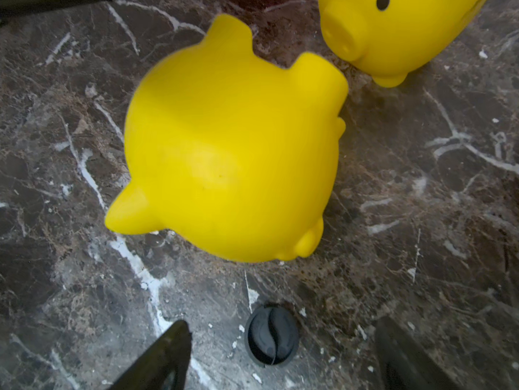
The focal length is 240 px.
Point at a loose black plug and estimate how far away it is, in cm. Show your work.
Position in the image: (272, 334)
Edge pixels: (244, 334), (299, 334)
Size in the image = 299 - 244 = 55 px
Actual size ≈ 3.7 cm
Depth = focal length * actual size / size in the image = 240 * 3.7 / 55 = 16.1 cm
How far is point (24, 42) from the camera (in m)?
0.259
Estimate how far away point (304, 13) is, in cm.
22.9
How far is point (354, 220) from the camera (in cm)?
17.8
